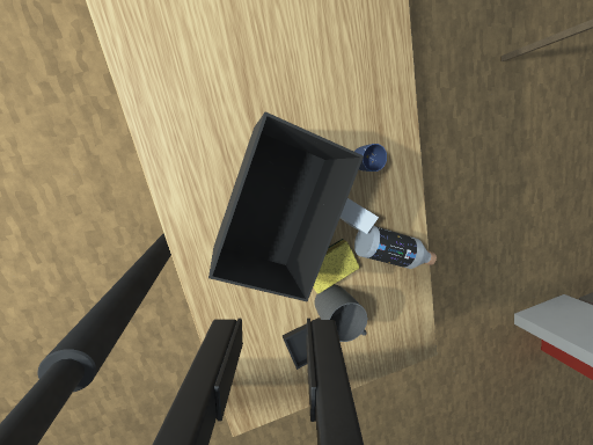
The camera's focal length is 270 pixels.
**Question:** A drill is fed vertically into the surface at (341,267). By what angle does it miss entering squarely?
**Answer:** 0°

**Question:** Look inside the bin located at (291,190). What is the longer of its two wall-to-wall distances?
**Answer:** 23 cm

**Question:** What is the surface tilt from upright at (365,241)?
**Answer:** 0°

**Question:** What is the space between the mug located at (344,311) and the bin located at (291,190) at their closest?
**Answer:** 9 cm

